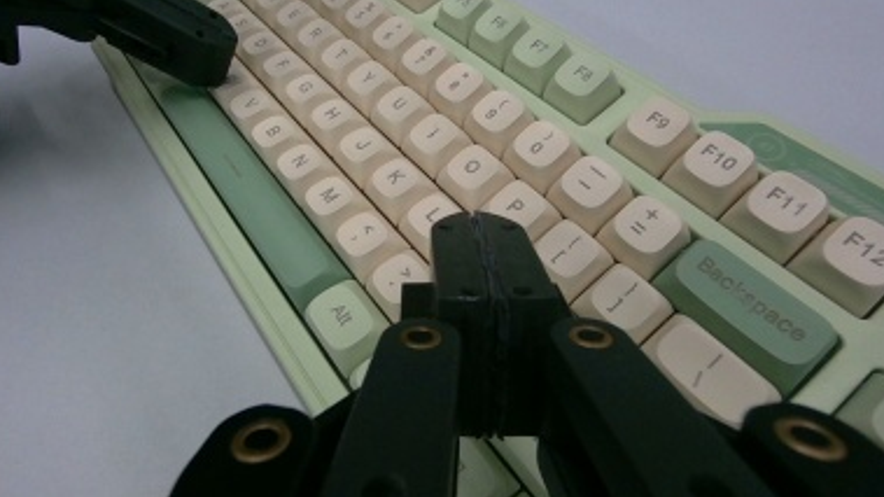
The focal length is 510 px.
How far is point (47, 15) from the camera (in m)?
0.161
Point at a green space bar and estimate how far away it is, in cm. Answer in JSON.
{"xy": [306, 269], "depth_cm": 14.5}
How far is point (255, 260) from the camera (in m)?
0.154
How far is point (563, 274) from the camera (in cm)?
13.0
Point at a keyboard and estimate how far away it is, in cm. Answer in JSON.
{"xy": [414, 106], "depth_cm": 16.9}
